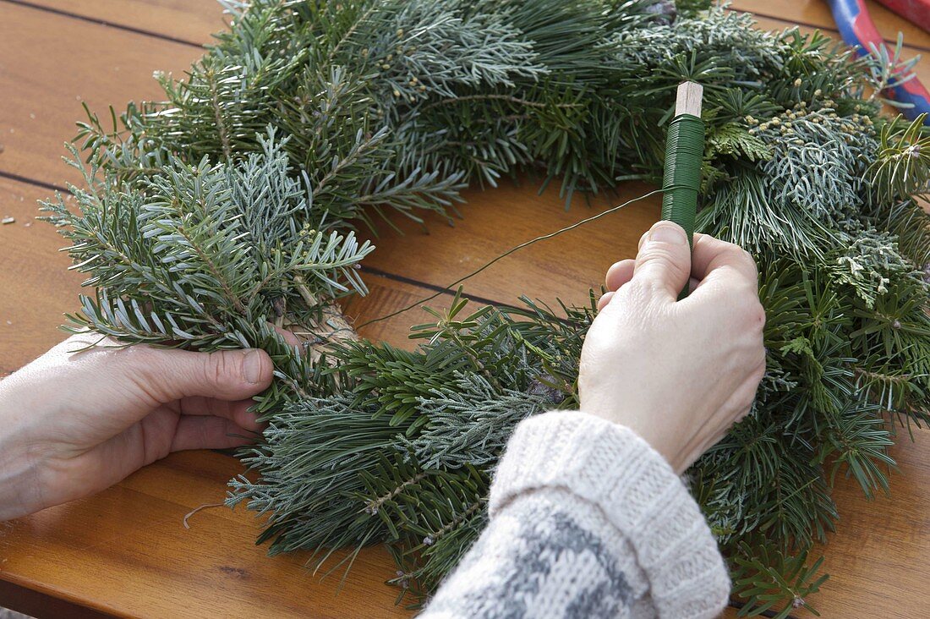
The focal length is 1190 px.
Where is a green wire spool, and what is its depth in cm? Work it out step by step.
Position in the image: (685, 162)
Edge pixels: (679, 298), (688, 82)
Apparent size = sqrt((688 - 679)^2 + (298 - 82)^2) = 216 px
Actual size ≈ 10.5 cm
Distance = focal length * actual size / apparent size = 1190 * 10.5 / 216 = 57.8 cm
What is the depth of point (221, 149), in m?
0.642
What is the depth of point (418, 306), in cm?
66.6
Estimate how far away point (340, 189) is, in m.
0.651
